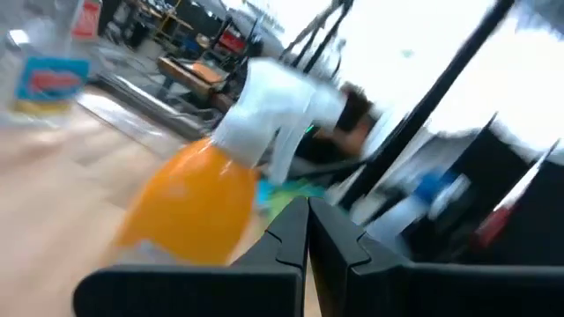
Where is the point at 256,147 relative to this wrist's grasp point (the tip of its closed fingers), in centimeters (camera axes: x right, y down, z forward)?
(-2.6, -2.7, 5.7)

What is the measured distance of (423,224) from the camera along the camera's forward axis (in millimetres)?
476

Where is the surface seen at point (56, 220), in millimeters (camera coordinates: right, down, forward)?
(-242, 64, 300)

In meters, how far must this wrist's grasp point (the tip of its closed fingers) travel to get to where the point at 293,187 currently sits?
0.671

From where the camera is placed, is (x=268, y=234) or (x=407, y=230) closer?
(x=268, y=234)

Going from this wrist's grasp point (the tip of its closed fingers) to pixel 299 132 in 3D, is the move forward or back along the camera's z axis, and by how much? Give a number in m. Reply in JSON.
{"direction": "forward", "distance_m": 0.054}

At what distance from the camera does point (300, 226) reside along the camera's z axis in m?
0.077

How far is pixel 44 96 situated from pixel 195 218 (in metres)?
0.381

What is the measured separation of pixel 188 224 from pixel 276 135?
0.237ft

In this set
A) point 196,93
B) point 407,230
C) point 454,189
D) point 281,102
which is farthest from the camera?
point 196,93

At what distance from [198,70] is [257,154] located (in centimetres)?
200.2

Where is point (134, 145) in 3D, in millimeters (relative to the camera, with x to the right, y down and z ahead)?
(-286, -29, 543)

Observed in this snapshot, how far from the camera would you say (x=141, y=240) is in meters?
0.164

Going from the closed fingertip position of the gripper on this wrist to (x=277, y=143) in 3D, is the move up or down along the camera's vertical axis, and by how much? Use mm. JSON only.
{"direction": "up", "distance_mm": 29}

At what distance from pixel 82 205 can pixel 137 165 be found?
15.8cm

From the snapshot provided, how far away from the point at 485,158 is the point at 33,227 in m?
2.598

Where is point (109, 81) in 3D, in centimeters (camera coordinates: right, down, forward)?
(-43.7, -19.9, 71.0)

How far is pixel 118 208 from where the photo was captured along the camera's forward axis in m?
0.373

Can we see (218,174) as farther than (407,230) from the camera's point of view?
No

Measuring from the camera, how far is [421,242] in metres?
0.490

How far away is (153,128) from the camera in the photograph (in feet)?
2.214

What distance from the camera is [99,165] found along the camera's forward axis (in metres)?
0.425

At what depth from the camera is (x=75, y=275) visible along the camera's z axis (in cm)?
26.2

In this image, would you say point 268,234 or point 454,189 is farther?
point 454,189

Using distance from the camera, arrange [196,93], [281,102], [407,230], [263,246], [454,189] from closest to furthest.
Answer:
[263,246] → [281,102] → [454,189] → [407,230] → [196,93]

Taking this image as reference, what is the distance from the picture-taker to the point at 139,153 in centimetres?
52.7

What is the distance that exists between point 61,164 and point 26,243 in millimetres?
151
